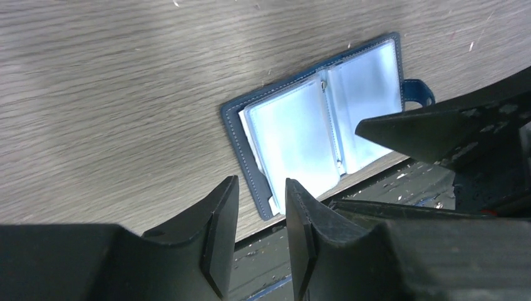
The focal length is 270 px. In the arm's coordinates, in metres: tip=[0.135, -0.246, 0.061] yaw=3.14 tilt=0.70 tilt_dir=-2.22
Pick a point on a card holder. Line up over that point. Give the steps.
Card holder: at (313, 125)
Spot straight below the gripper: (228, 156)
Gap right in the picture ≈ 0.063 m
Gap up in the picture ≈ 0.018 m
Picture right, in the arm's axes = (cos(yaw), sin(yaw)) = (cos(3.14), sin(3.14)) = (-1.000, 0.002)
Picture up, in the arm's axes = (-sin(yaw), cos(yaw)) = (-0.002, -1.000)
Move = gap right × picture right + gap up × picture up = 0.063 × (-1.000, 0.002) + 0.018 × (-0.002, -1.000) = (-0.063, -0.018) m
Goal = tip + move = (0.135, -0.246) + (-0.063, -0.018) = (0.072, -0.264) m
Distance to move = √((-0.063)² + (-0.018)²) = 0.066 m
Lined up before moving (within 0.02 m)? 0.066 ≥ 0.02, so no
